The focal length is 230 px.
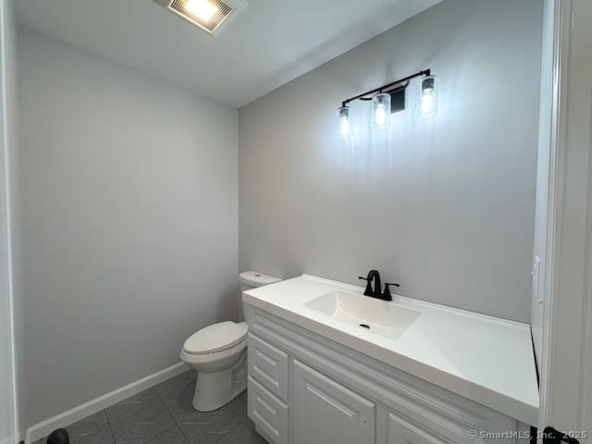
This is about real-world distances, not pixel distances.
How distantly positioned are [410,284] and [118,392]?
2.16 m

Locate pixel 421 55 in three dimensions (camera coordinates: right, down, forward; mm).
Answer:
(674, -892, 1250)

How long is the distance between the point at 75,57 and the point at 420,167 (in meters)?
2.25

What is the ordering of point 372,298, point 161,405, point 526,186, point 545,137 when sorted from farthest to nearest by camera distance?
point 161,405, point 372,298, point 526,186, point 545,137

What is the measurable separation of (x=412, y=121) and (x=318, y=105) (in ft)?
2.31

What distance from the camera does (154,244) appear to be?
1.86 metres

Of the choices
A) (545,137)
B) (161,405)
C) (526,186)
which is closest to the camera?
(545,137)

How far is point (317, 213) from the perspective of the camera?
1.73 meters

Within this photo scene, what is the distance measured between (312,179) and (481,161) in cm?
100

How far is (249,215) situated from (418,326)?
1.71 metres

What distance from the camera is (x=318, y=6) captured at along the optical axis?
4.06 feet

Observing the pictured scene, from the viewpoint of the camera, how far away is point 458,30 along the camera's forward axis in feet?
3.75

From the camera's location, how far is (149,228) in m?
1.83

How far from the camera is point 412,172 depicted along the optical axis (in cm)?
129

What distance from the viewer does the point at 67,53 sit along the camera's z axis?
1.48 m

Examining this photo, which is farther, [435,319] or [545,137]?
[435,319]

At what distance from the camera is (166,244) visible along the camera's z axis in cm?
192

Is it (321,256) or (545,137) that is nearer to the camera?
(545,137)

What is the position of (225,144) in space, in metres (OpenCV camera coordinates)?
(-0.70, -0.76, 2.29)

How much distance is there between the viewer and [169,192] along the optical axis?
193 cm

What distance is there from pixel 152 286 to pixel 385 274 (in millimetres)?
1753

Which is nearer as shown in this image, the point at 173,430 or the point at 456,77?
the point at 456,77

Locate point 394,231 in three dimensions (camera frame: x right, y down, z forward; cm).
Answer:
(58, 6, 136)
